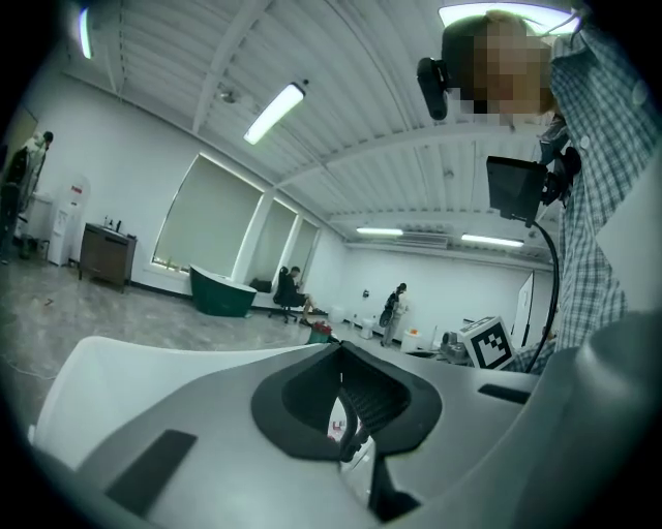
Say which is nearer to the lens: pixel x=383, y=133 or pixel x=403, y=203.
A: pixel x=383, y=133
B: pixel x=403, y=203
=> A: pixel x=383, y=133
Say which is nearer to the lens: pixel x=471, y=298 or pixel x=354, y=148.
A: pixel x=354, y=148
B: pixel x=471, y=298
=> A: pixel x=354, y=148
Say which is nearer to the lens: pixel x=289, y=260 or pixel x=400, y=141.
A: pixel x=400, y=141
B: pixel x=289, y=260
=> A: pixel x=400, y=141
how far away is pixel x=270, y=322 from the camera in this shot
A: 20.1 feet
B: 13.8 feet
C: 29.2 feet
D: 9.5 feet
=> D: 9.5 feet
